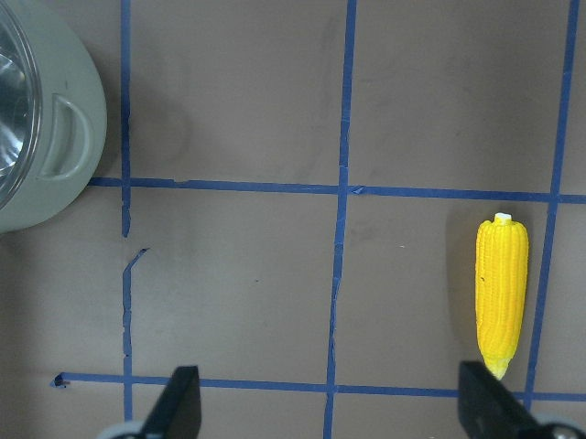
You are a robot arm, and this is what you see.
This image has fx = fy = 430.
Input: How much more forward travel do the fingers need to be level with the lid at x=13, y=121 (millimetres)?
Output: 276 mm
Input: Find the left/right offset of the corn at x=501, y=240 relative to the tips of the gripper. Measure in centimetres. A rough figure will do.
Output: right 20 cm
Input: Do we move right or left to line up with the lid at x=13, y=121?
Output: left
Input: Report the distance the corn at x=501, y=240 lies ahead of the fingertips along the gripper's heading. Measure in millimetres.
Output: 279 mm
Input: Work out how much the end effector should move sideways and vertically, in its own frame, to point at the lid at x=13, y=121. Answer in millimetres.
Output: left 297 mm, up 130 mm
